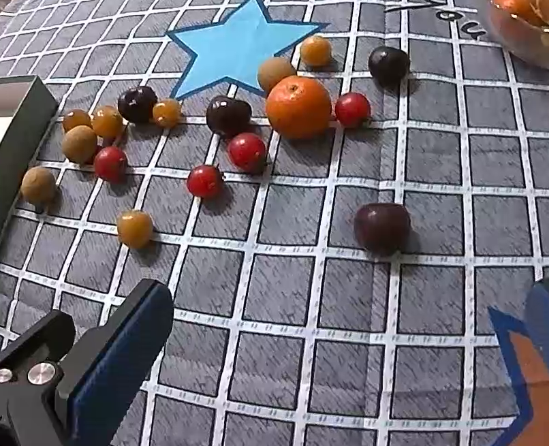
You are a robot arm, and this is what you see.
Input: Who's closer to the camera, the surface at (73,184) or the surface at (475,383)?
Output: Between the surface at (73,184) and the surface at (475,383), the one that comes first in depth is the surface at (475,383).
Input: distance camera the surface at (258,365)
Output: Seen from the camera, the surface at (258,365) lies at a depth of 7.9 inches.
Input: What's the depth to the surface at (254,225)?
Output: From the lens, the surface at (254,225) is about 9.2 inches away.
